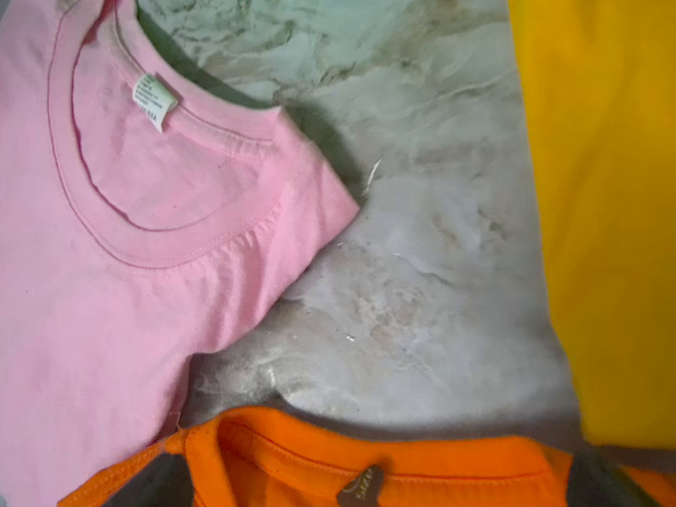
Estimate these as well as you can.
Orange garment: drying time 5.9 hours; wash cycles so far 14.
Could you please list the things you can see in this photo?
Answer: A pink T-shirt, an orange garment, a yellow piece of fabric, a grey marbled surface and dark gripper tips are in view.
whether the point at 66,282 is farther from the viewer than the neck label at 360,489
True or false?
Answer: True.
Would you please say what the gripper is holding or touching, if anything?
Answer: Possibly the orange garment, but contact is unclear.
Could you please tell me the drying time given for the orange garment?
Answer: 5.9 hours
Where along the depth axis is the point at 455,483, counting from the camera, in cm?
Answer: 16.0
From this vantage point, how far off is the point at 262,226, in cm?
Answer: 20.4
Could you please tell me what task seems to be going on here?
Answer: The gripper seems to be handling or sorting clothes laid out on a marbled surface.
